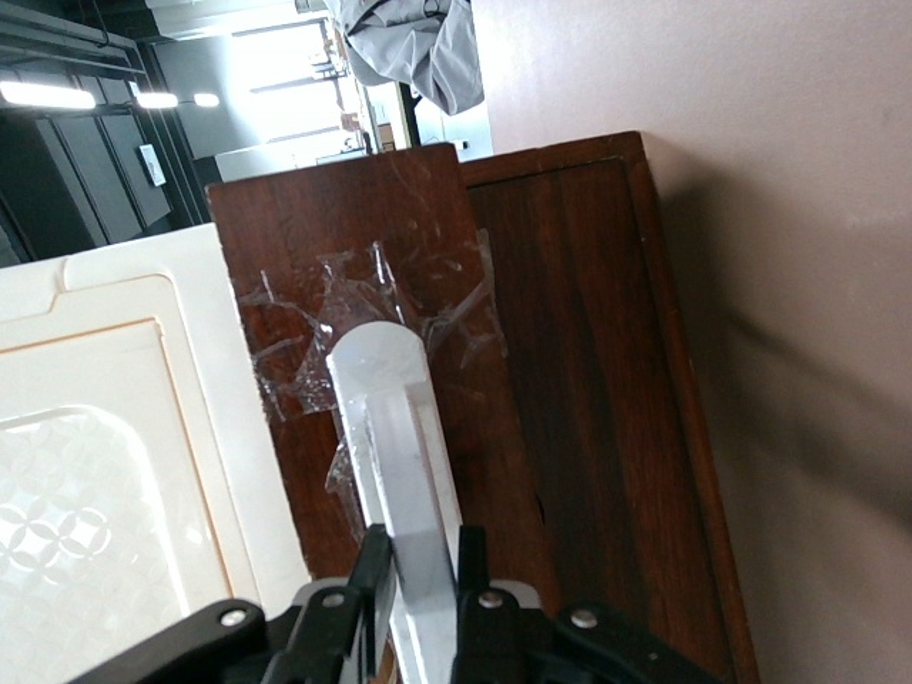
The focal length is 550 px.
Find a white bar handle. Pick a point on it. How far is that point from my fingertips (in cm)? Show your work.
Where the fingertips would meet: at (419, 527), depth ≈ 16.3 cm
White bar handle: at (399, 470), depth ≈ 15.0 cm
Ahead = object depth − fingertip depth = 15.0 − 16.3 = -1.3 cm
Right of the fingertips ≈ -0.4 cm
Down from the fingertips ≈ -2.0 cm
Total distance = √(ahead² + right² + down²) = √((-1.3)² + (-0.4)² + (-2.0)²) = 2.4 cm
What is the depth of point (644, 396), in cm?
29.5
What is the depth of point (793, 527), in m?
0.248
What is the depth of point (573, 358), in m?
0.286
